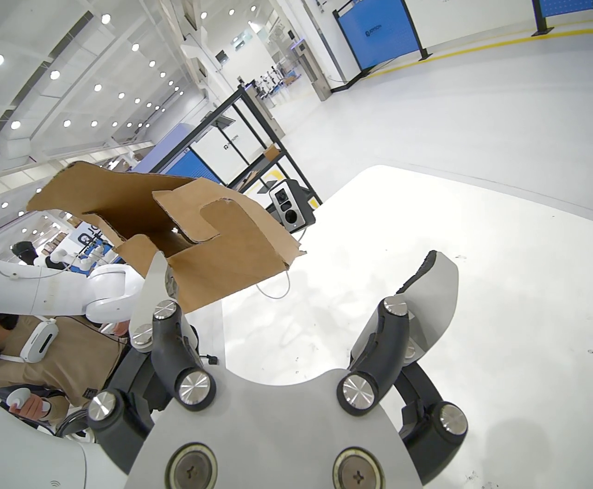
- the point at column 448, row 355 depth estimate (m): 0.25
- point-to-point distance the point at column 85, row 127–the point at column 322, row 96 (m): 5.16
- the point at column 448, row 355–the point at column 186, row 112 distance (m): 6.29
